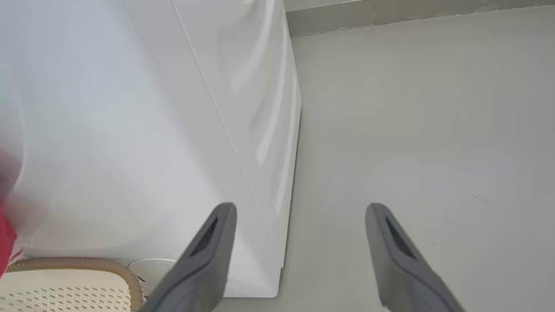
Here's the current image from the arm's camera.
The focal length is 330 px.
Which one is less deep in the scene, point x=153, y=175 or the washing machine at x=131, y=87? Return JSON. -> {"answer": "washing machine at x=131, y=87"}
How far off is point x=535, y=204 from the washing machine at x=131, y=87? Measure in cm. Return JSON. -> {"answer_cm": 47.3}
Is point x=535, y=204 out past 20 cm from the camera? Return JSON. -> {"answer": true}
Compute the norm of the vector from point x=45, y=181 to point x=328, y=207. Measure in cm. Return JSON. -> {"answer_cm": 33.9}
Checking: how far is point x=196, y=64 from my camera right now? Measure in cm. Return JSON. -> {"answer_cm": 22.0}
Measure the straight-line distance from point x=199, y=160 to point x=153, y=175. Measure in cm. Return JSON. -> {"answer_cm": 3.9}
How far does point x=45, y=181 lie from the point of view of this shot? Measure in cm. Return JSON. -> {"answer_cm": 25.2}
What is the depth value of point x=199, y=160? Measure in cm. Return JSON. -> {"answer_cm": 21.9}
